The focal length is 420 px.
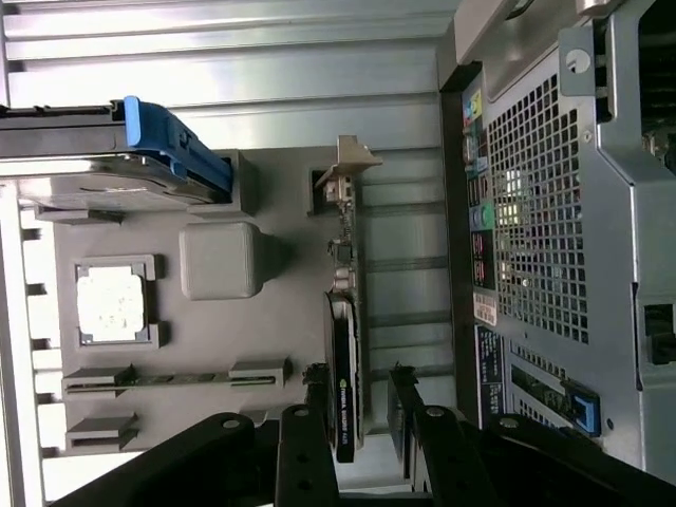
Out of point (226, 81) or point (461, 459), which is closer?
point (461, 459)

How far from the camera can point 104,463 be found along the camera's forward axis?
0.994 feet

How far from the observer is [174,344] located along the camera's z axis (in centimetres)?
29.8

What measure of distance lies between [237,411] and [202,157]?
0.619 ft

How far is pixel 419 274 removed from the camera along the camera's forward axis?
301 millimetres

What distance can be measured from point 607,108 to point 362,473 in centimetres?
27.5

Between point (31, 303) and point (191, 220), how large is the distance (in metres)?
0.135

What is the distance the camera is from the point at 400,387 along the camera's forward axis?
13.2 cm

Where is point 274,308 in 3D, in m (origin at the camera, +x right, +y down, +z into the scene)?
(-0.045, 0.036, 0.299)

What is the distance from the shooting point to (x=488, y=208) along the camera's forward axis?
0.833 ft

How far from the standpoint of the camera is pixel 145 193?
200 mm

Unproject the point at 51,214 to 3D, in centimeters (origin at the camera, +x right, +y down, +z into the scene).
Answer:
(-17.8, -2.7, 25.6)

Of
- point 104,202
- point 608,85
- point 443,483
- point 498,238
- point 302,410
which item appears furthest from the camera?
point 498,238

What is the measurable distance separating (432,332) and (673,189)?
0.619 feet

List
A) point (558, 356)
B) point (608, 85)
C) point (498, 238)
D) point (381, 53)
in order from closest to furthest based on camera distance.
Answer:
1. point (608, 85)
2. point (558, 356)
3. point (498, 238)
4. point (381, 53)

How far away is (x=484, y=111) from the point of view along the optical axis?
0.249 meters

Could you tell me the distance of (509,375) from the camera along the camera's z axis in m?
0.271

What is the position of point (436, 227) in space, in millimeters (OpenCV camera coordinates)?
(72, -22, 300)

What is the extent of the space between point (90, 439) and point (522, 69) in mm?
346

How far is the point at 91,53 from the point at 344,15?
0.187 m

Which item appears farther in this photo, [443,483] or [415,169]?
[415,169]

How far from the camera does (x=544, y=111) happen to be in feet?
0.598

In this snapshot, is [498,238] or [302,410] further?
[498,238]
